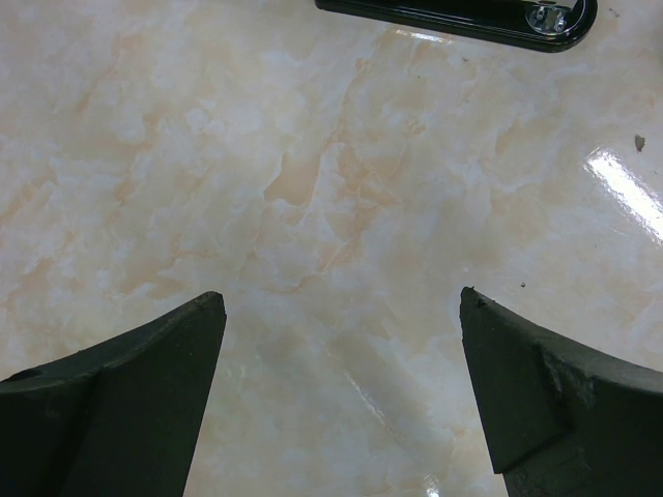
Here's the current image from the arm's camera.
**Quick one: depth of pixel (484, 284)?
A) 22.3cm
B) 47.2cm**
A

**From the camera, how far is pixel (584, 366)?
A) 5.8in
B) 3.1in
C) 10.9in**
B

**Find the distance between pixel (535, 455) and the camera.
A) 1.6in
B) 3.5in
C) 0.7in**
B

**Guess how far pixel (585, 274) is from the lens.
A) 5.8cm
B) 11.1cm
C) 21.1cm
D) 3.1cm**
C

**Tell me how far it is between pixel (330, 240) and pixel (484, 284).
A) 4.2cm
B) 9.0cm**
B

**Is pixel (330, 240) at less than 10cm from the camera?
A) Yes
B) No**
B

